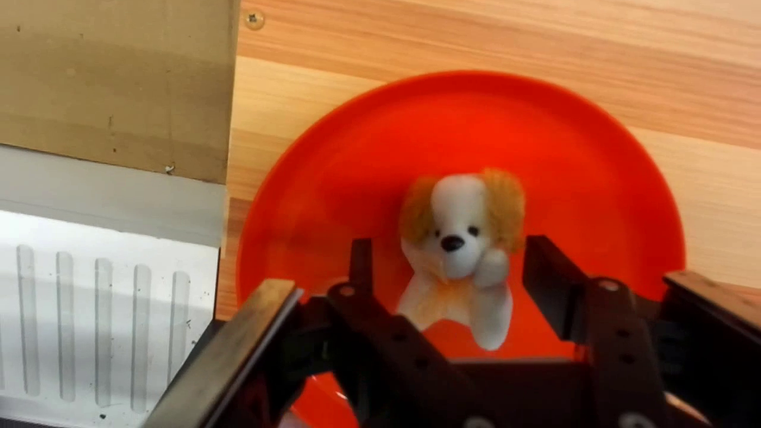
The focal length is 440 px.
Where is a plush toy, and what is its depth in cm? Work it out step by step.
Location: (458, 256)
Edges: (456, 322), (464, 173)
Size in pixels = sqrt((464 - 456)^2 + (322 - 173)^2) = 149 px
Actual size: about 6.5 cm
Distance = focal length * actual size / size in pixels = 440 * 6.5 / 149 = 19.2 cm
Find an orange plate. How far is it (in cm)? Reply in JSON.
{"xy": [571, 142], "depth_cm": 17.8}
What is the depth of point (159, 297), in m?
0.212
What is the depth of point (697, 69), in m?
0.173
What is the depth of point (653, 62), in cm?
17.3
